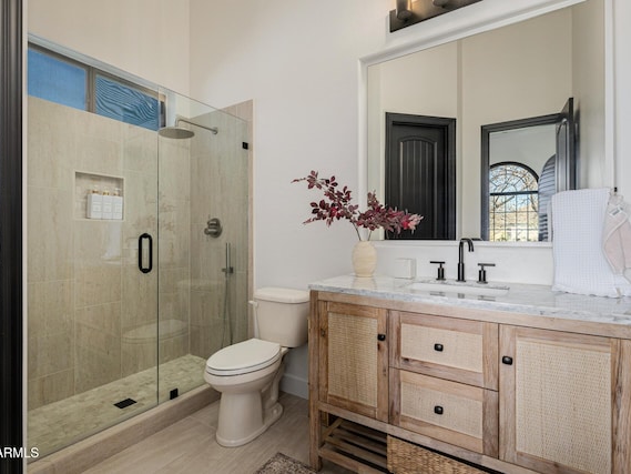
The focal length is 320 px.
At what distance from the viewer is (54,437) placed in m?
1.65

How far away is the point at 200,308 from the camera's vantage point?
2555 mm

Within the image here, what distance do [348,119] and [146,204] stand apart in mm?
1540

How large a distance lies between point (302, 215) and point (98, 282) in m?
1.50

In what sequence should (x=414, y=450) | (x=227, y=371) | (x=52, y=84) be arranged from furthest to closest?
(x=52, y=84) > (x=227, y=371) > (x=414, y=450)

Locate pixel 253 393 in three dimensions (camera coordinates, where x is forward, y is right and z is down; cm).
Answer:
(183, -35, 89)

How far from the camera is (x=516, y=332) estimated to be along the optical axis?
1112 mm

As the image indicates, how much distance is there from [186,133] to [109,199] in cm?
74

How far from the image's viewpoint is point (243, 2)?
8.40 feet

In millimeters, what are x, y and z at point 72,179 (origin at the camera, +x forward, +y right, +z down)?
(2114, -1599, -379)

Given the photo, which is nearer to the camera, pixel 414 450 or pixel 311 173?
pixel 414 450

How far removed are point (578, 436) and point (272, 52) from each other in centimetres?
267

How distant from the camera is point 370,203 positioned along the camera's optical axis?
5.84 ft

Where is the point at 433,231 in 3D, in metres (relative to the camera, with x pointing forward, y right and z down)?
(1.80, 0.66, -0.03)

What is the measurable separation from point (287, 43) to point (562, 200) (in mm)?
1980

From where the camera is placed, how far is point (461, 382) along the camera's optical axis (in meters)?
1.21

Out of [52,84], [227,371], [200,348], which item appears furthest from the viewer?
[200,348]

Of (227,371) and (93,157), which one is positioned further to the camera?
(93,157)

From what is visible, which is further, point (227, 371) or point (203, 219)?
point (203, 219)

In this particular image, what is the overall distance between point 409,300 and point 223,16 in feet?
9.07

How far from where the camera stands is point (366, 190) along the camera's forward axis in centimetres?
199

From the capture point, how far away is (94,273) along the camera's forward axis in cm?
224

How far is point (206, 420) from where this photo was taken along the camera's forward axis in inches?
78.9
